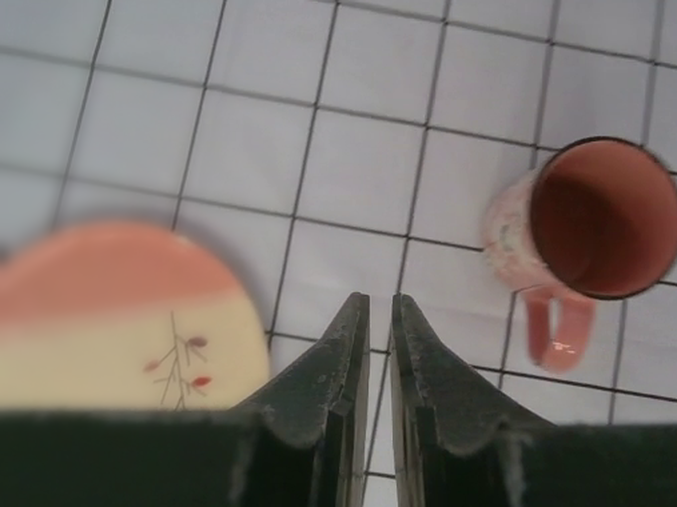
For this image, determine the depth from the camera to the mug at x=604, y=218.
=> Approximately 354 mm.
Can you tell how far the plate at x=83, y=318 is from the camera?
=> Approximately 405 mm.
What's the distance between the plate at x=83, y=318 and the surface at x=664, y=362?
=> Approximately 408 mm.
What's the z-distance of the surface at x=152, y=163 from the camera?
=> Approximately 420 mm.
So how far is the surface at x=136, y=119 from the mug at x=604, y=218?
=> Approximately 330 mm.
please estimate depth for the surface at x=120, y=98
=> Approximately 425 mm.
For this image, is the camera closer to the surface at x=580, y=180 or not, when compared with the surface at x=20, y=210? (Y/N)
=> Y.
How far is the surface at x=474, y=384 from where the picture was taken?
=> Approximately 86 mm.
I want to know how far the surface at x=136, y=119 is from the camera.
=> Approximately 423 mm.
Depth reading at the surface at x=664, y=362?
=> Approximately 397 mm.
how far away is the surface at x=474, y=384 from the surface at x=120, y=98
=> Approximately 405 mm.
